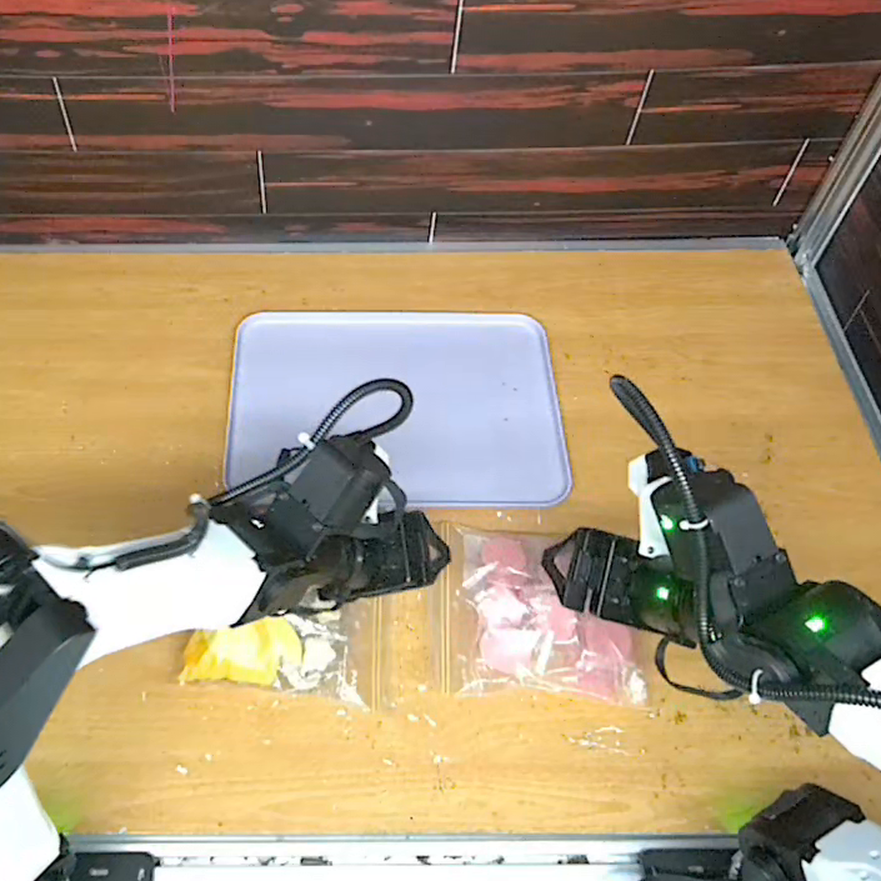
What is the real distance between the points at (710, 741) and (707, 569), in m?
0.318
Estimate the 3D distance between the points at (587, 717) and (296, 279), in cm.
61.3
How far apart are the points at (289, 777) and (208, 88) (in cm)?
72.3
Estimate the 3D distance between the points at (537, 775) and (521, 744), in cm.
2.9
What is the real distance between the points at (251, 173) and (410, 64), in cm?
24.2
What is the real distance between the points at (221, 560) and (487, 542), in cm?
41.5
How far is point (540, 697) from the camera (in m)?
0.856
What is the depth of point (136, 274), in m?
1.207
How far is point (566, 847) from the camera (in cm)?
78.7
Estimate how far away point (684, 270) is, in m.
1.207
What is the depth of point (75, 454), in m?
1.029
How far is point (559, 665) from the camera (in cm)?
86.4
